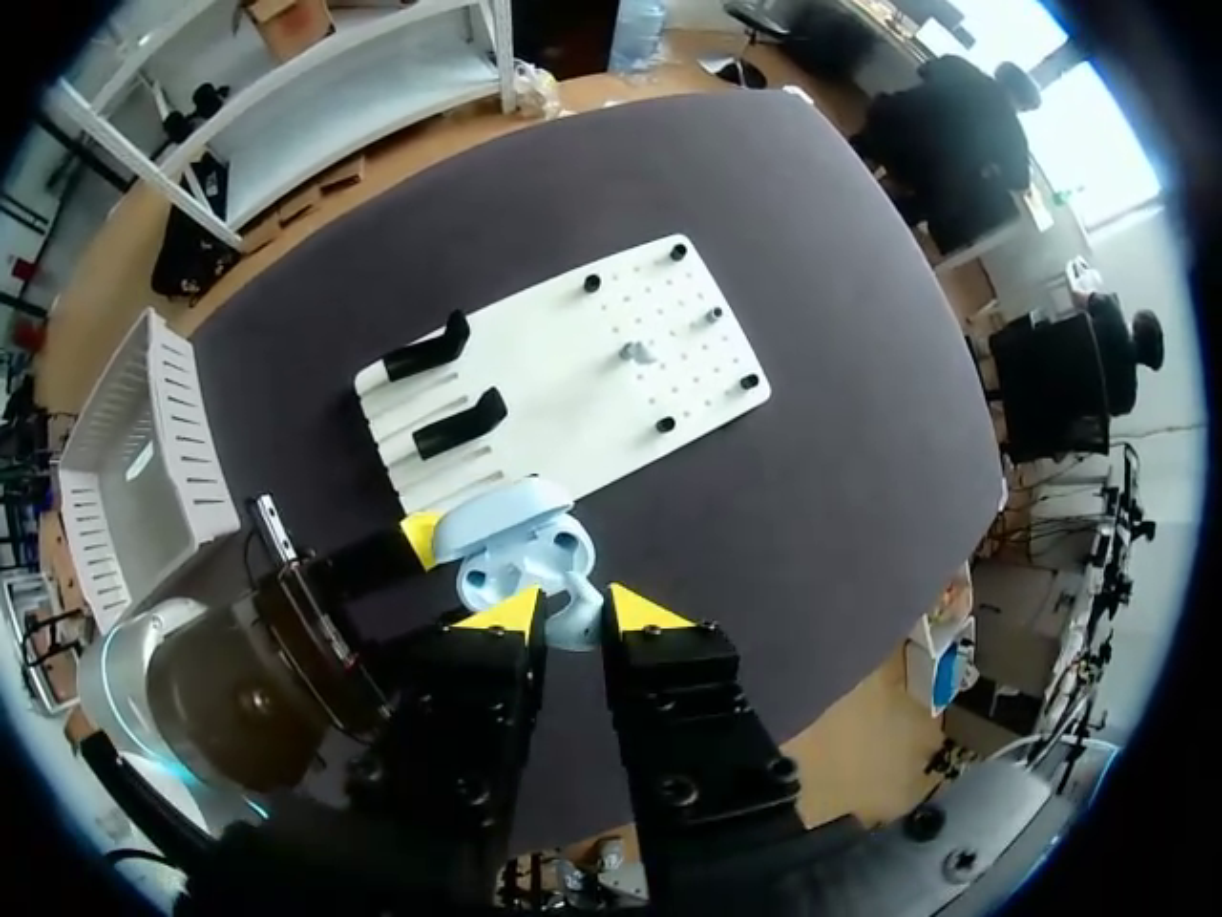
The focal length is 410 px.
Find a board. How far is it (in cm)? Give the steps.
Position in the image: (648, 390)
Edges: (520, 291), (601, 485)
Size in pixels = sqrt((601 - 520)**2 + (485 - 291)**2) = 210 px
Real size ~ 15.8 cm
Depth = focal length * real size / size in pixels = 410 * 15.8 / 210 = 30.8 cm
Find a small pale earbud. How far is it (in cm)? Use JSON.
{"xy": [575, 623], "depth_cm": 10.3}
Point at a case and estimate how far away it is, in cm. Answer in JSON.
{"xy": [510, 541], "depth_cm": 13.0}
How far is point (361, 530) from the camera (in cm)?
27.3
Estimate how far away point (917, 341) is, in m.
0.34
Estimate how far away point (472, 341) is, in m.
0.28
